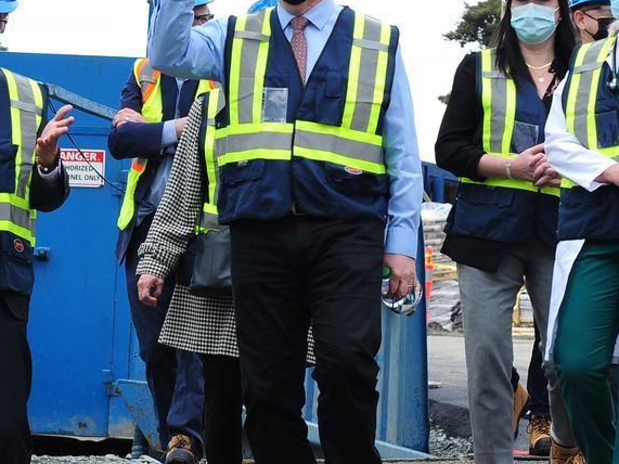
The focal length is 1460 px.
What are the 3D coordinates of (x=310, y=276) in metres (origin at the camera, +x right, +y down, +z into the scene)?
(0.00, 0.15, 4.84)

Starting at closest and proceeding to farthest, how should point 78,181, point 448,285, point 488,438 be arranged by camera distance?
point 488,438, point 78,181, point 448,285

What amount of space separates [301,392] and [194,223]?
117cm

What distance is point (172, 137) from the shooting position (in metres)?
6.65

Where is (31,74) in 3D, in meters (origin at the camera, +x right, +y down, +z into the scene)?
(-1.98, -1.13, 10.44)

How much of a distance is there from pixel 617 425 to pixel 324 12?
5.74 feet

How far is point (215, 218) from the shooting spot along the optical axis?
583cm

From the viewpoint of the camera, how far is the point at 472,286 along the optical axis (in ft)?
19.0

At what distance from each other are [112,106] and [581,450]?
18.9 feet

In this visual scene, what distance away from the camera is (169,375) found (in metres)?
7.05

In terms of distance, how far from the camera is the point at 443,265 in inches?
1321

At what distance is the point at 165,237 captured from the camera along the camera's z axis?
19.4ft

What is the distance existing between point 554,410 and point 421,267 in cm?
282

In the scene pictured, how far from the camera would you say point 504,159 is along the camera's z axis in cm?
572

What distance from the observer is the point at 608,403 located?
515 centimetres

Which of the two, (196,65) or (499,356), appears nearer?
(196,65)

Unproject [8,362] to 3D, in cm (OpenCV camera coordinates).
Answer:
(-96, 41, 462)

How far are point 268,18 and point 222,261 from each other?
116 cm

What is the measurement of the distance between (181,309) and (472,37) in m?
30.8

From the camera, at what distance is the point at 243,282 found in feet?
16.0

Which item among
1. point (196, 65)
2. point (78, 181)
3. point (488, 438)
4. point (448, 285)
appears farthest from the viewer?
point (448, 285)

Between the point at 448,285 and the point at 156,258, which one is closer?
the point at 156,258

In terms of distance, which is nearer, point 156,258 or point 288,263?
point 288,263
